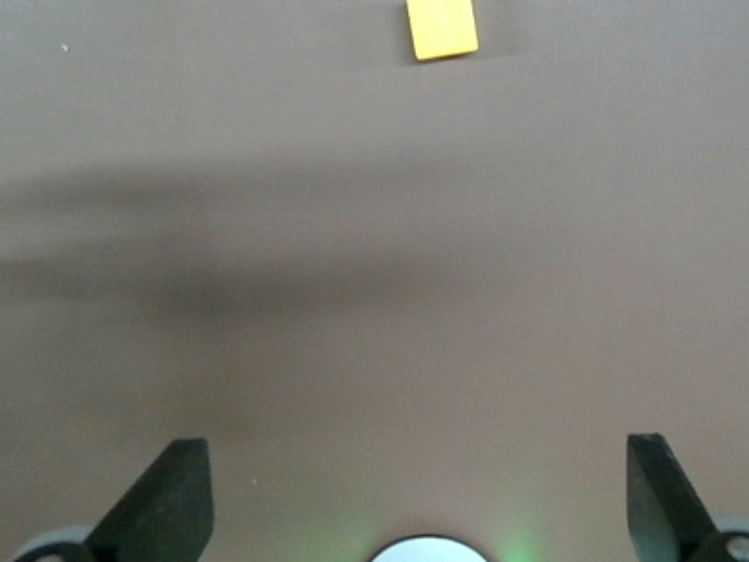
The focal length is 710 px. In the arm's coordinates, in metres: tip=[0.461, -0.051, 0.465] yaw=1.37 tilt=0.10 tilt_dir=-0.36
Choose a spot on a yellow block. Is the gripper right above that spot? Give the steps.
Yellow block: at (444, 26)
Going straight down, the gripper lands at: (456, 144)
Error right in the image ≈ -0.008 m
Error up in the image ≈ 0.100 m
Image right, in the arm's axes = (cos(yaw), sin(yaw)) = (cos(1.37), sin(1.37)) = (0.199, 0.980)
Image up, in the arm's axes = (-sin(yaw), cos(yaw)) = (-0.980, 0.199)
Move = error right × image right + error up × image up = -0.008 × (0.199, 0.980) + 0.100 × (-0.980, 0.199) = (-0.100, 0.012) m
New position = tip + move = (0.461, -0.051) + (-0.100, 0.012) = (0.361, -0.039) m
Distance to move = √((-0.100)² + 0.012²) = 0.101 m
Lined up (within 0.02 m)? 0.101 ≥ 0.02, so no
